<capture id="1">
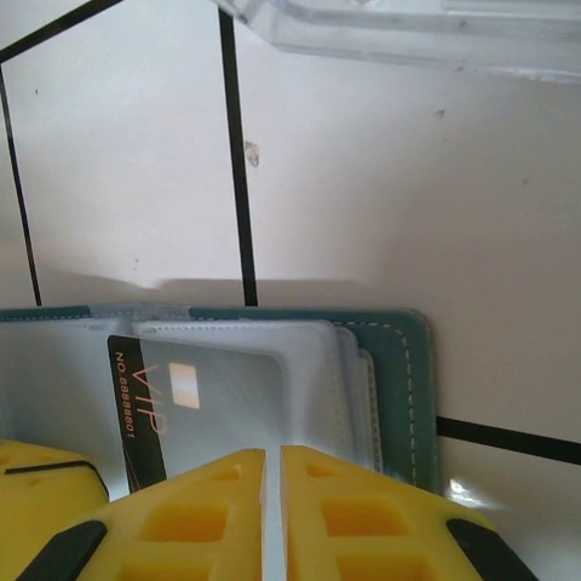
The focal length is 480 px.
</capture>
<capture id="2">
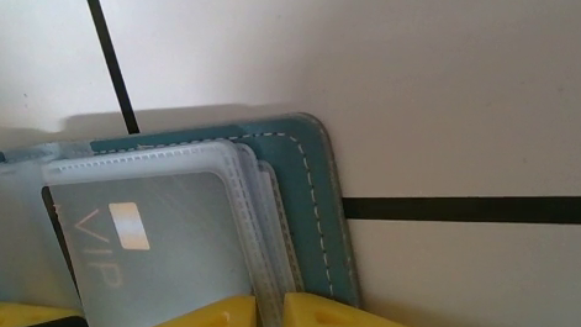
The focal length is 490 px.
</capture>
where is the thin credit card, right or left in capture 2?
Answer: Left.
